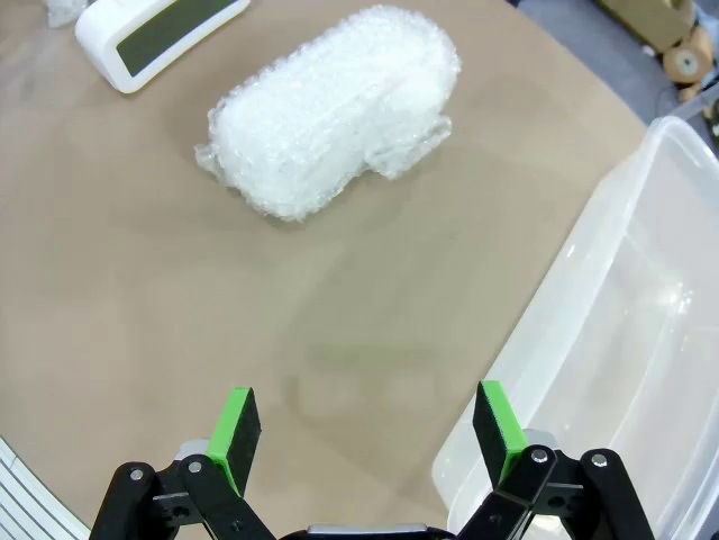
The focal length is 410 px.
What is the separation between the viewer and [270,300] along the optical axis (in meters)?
0.259

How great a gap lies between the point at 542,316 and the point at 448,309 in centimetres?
6.4

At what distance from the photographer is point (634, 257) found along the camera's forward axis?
1.022ft

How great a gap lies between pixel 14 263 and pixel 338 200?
255mm

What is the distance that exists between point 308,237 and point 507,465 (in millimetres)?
202

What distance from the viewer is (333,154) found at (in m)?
0.211

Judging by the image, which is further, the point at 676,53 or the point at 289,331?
the point at 676,53

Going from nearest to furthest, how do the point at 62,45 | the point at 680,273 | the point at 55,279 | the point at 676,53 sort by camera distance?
the point at 55,279 → the point at 62,45 → the point at 680,273 → the point at 676,53

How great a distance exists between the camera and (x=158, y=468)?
231mm

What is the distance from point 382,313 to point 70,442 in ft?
0.800

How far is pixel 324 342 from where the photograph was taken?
261mm

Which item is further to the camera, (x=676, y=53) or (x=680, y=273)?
(x=676, y=53)

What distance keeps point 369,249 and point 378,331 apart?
5.5 cm

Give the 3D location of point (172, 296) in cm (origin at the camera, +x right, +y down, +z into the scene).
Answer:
(-12.3, 1.2, 24.9)

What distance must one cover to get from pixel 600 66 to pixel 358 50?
1.685 metres

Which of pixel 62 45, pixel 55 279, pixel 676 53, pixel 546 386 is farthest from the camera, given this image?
pixel 676 53

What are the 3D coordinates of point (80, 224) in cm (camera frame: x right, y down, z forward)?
(-20.1, -3.9, 24.4)

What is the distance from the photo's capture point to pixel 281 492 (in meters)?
0.242

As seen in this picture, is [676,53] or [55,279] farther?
[676,53]

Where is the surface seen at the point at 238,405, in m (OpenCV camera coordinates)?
(-0.039, 0.040, 0.123)

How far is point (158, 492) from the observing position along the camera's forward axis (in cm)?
8.7

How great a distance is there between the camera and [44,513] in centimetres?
20.3

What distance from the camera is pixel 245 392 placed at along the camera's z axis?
129 millimetres
